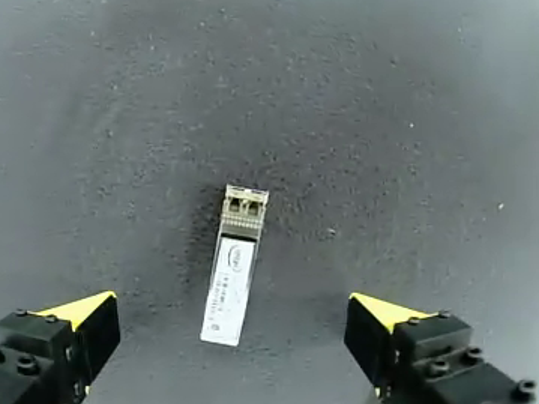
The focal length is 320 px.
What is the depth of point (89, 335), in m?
0.079
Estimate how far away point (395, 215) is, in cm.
11.1
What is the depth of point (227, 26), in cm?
11.7
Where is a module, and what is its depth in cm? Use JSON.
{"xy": [234, 268], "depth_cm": 10.6}
